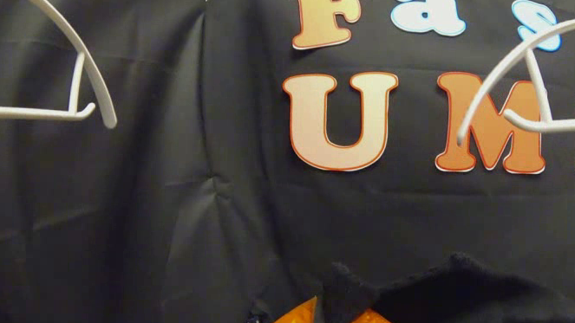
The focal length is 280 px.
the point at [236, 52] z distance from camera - 0.846 m
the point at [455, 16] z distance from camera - 0.618 m
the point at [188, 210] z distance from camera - 0.771 m
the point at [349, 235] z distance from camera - 0.768 m
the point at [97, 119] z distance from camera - 0.504 m
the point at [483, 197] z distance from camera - 0.603 m
